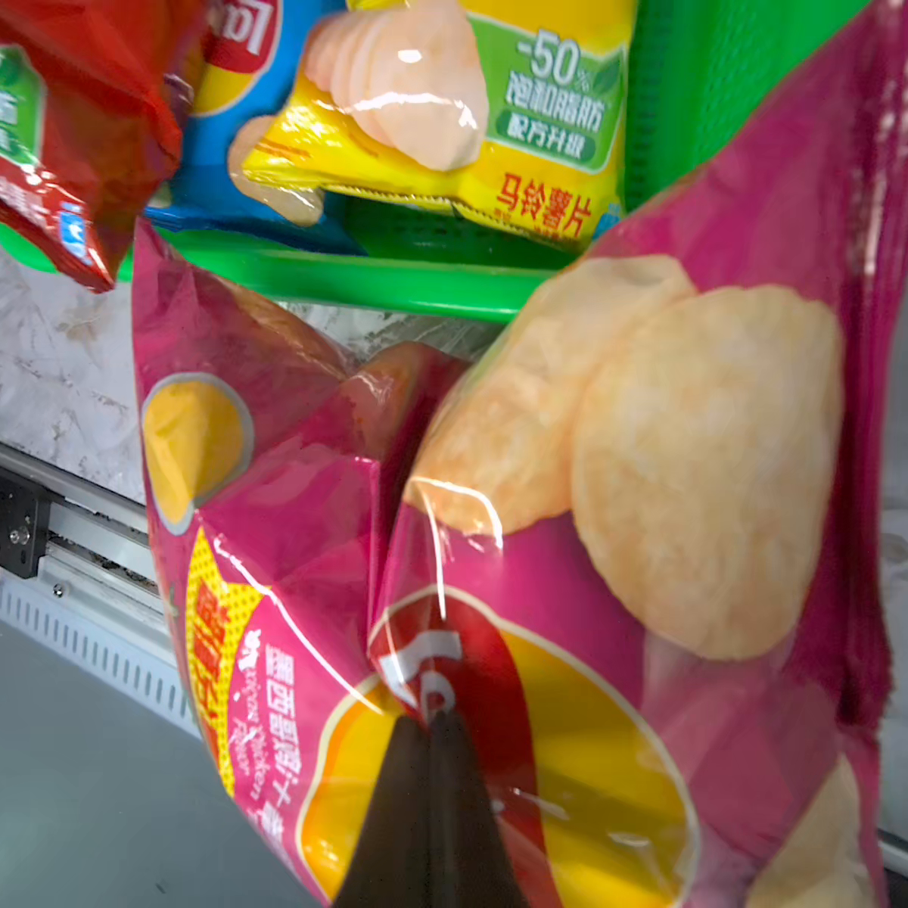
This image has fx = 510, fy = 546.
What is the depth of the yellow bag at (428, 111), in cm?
19.6
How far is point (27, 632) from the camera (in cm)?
41.6
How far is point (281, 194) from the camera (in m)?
0.238
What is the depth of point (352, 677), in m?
0.090
